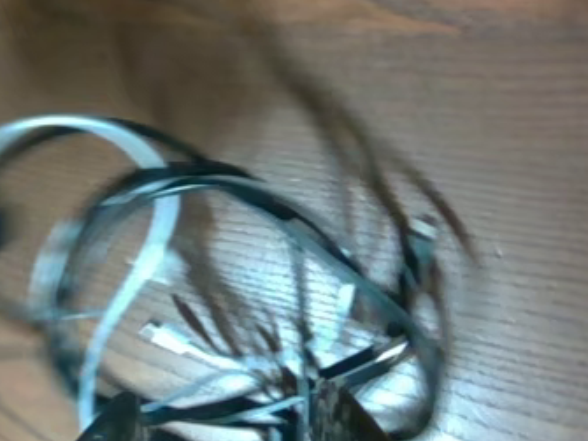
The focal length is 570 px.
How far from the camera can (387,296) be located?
0.255m

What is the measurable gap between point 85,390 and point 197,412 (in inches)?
2.95

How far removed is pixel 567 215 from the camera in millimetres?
228

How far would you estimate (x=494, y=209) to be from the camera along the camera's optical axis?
236 millimetres

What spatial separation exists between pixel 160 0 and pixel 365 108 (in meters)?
0.108

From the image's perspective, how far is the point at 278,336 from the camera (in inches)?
10.79

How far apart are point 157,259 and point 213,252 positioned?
1.29 inches

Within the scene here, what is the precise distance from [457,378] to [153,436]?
0.167 metres

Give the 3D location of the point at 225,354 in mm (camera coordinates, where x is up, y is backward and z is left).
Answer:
(-68, -285, 35)

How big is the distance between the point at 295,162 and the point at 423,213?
0.058 meters

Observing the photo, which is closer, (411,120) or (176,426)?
(411,120)

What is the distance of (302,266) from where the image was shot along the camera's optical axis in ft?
0.865

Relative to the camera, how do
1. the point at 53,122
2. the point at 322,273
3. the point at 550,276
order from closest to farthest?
the point at 550,276 < the point at 322,273 < the point at 53,122

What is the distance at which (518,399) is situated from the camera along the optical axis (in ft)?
0.805

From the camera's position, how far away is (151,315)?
0.966ft

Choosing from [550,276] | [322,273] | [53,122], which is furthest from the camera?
[53,122]

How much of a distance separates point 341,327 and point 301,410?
49 millimetres

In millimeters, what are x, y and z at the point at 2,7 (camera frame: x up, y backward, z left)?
(114, -289, 156)

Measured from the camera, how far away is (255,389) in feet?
0.929

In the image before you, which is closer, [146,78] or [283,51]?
[283,51]

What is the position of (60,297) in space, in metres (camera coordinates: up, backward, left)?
(-0.045, -0.312, 0.135)

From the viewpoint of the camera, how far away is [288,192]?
259 mm
